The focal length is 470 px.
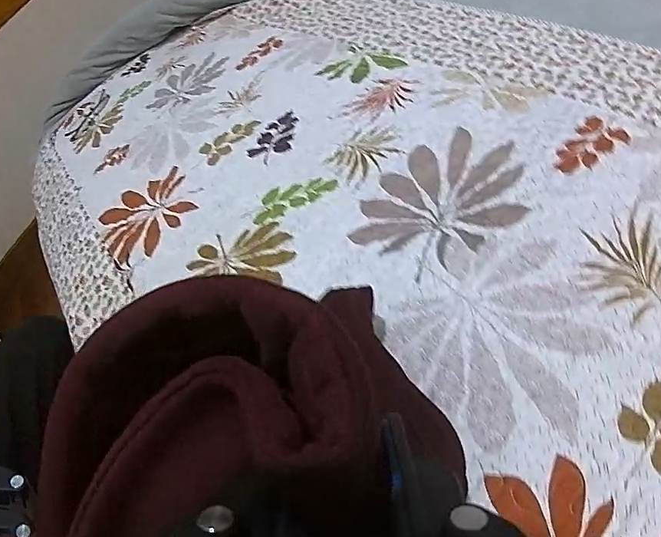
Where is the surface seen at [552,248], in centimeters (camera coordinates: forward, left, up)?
(35.4, -17.9, 1.9)

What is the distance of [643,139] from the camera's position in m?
0.38

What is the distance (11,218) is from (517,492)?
185.9cm

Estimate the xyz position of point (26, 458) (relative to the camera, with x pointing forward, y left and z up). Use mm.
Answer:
(452, 373, -219)

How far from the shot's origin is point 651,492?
8.78 inches

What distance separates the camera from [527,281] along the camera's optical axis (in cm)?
34.8

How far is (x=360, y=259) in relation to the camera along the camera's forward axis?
0.43 m

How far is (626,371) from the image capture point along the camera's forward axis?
27.5 cm

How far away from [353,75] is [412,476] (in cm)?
63.2

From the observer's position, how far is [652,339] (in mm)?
277

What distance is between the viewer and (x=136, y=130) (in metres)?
0.77

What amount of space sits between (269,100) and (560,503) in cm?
62.6

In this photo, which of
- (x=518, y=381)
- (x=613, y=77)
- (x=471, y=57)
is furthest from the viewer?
(x=471, y=57)

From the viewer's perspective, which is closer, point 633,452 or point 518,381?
point 633,452

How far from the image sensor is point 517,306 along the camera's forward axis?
0.34m

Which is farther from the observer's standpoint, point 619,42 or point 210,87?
point 210,87

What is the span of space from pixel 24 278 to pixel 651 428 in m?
1.91

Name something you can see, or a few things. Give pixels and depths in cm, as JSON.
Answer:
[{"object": "floral quilt", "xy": [606, 242], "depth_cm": 33.5}]
